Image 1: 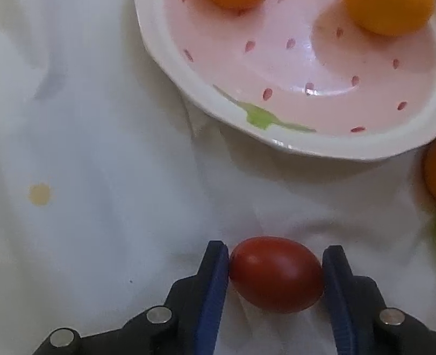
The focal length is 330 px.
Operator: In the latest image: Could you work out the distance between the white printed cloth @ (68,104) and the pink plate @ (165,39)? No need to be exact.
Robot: roughly 55 millimetres
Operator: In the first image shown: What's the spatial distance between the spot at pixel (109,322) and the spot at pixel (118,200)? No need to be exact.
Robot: roughly 51 millimetres
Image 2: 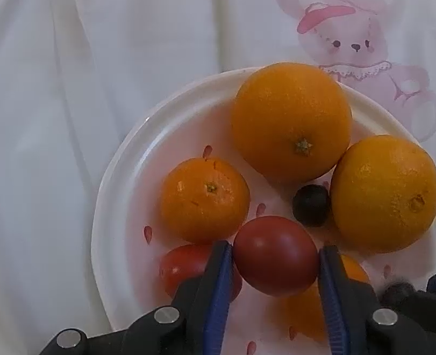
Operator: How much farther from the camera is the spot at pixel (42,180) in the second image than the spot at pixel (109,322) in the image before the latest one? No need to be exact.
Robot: 41 millimetres
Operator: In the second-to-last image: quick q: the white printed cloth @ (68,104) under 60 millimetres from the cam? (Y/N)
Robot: N
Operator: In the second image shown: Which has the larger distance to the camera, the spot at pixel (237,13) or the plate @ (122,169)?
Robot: the spot at pixel (237,13)
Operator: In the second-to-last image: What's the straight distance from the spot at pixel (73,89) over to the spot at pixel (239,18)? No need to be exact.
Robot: roughly 102 millimetres
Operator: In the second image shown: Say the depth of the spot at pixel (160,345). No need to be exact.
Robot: roughly 71 millimetres
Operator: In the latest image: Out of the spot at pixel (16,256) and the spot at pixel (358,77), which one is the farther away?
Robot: the spot at pixel (358,77)
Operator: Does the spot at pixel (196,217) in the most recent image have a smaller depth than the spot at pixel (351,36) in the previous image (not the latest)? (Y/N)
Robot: Y
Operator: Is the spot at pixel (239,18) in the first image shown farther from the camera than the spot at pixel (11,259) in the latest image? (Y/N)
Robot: Y
